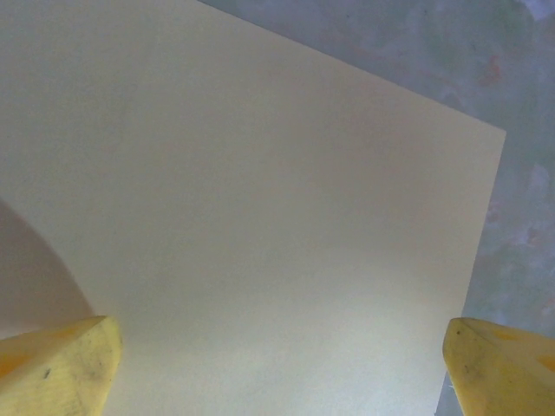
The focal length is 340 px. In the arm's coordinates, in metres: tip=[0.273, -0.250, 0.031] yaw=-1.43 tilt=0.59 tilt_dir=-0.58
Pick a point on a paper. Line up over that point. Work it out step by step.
Paper: at (270, 210)
Going straight down, the gripper lands at: (259, 294)
Error right in the image: about 0.004 m
Error up in the image: about 0.028 m
Image right, in the arm's axes = (cos(yaw), sin(yaw)) = (cos(-1.43), sin(-1.43)) = (0.140, -0.990)
Image up, in the arm's axes = (-sin(yaw), cos(yaw)) = (0.990, 0.140)
Move = error right * image right + error up * image up = 0.004 * (0.140, -0.990) + 0.028 * (0.990, 0.140) = (0.028, 0.000) m
Target = tip + move = (0.273, -0.250) + (0.028, 0.000) = (0.301, -0.250) m
Length of the move = sqrt(0.028^2 + 0.000^2) = 0.028 m
Lined up before the move (within 0.02 m)? 0.028 >= 0.02, so no
